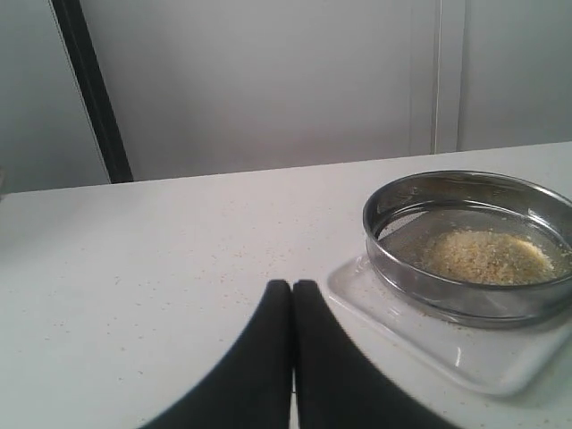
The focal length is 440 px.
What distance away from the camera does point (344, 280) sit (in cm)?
44.3

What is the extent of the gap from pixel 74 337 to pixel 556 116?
3.191 ft

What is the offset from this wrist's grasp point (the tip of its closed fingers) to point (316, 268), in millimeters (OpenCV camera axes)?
(33, 48, 355)

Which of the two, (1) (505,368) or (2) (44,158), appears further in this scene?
(2) (44,158)

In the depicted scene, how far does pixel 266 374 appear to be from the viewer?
0.074 meters

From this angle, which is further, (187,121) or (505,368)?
(187,121)

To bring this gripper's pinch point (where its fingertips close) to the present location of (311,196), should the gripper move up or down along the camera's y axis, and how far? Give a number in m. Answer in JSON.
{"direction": "up", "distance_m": 0.030}

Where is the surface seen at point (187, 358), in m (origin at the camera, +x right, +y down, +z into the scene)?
(-0.082, 0.138, 0.371)

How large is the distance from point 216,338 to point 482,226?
0.302 m

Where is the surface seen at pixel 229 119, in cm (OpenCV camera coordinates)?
(-11.9, -16.2, 94.6)

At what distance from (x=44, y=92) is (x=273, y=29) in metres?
0.474

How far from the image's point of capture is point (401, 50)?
875 millimetres

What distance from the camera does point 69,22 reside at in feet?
2.746

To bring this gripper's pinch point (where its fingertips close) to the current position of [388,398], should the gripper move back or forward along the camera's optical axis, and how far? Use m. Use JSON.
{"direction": "back", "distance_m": 0.053}

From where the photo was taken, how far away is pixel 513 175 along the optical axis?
2.017 feet

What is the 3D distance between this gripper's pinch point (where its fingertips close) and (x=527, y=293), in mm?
287

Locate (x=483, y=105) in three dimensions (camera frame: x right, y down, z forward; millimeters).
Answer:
(414, -185, 925)

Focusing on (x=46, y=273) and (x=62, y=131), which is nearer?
(x=46, y=273)

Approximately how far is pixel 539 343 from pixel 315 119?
0.670 m

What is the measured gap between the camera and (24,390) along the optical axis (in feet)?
1.169

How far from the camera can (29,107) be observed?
900 mm

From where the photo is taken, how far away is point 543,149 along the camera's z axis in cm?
69.3

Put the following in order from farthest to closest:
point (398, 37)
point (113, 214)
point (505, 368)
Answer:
point (398, 37), point (113, 214), point (505, 368)

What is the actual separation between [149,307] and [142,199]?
290mm

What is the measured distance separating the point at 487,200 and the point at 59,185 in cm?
86.2

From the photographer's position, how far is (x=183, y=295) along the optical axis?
0.454 metres

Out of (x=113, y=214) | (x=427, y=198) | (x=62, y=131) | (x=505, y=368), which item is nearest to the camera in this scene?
(x=505, y=368)
